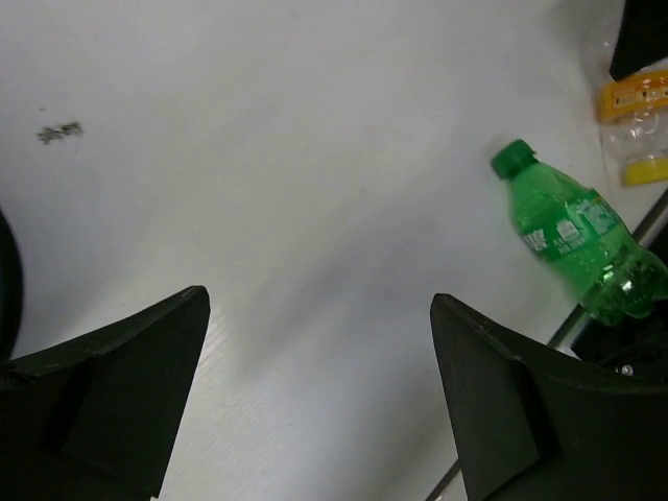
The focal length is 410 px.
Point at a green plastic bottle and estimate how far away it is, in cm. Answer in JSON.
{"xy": [565, 219], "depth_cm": 29.7}
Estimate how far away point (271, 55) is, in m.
0.33
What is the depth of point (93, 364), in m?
0.08
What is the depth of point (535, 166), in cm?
32.5
